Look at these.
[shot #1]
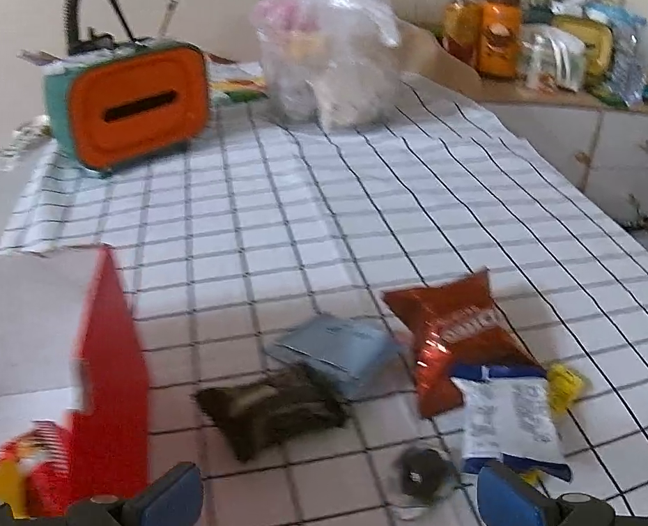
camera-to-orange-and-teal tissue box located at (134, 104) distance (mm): 588
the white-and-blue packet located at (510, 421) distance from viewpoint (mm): 270
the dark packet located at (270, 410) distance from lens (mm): 277
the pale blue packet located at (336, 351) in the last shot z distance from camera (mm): 331
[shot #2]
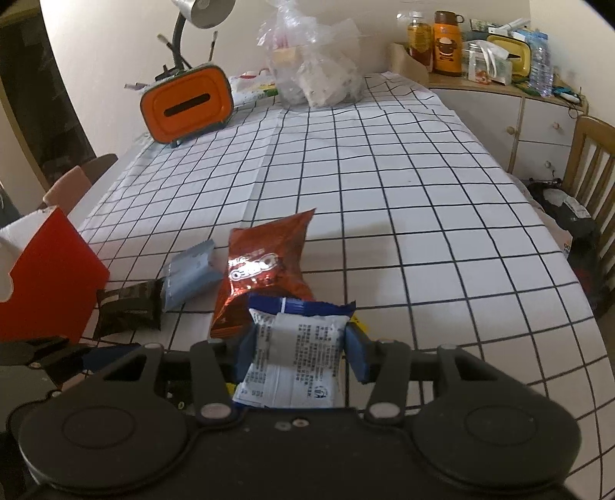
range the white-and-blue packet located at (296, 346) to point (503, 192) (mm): 292
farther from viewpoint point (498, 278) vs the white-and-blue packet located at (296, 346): point (498, 278)
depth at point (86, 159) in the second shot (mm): 2309
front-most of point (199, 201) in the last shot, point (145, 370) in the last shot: point (145, 370) in the last shot
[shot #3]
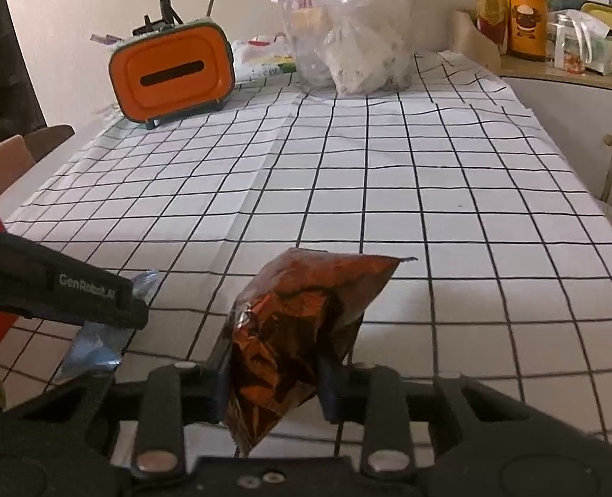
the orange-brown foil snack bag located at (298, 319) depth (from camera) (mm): 118
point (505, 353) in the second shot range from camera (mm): 154
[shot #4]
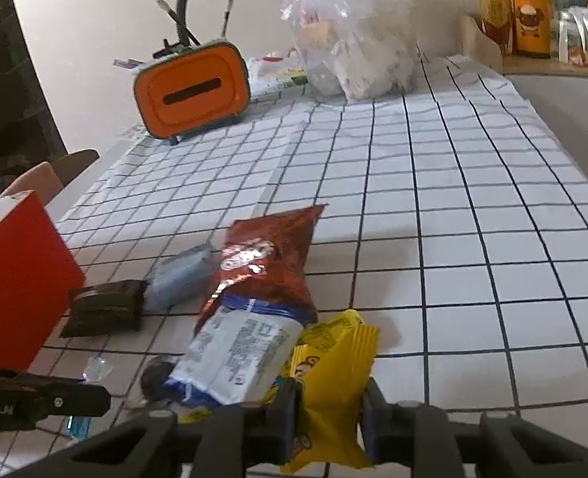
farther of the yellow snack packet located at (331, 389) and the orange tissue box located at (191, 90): orange tissue box
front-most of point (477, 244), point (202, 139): point (477, 244)
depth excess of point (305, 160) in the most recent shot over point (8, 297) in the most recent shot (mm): 192
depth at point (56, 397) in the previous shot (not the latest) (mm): 68
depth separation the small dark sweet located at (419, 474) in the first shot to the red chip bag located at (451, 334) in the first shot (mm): 49
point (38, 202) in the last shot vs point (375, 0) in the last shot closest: point (38, 202) in the last shot
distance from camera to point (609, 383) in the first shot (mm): 331
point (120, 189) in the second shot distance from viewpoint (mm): 454
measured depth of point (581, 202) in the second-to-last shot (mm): 289
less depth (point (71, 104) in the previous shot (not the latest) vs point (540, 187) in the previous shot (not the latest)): point (540, 187) in the previous shot (not the latest)
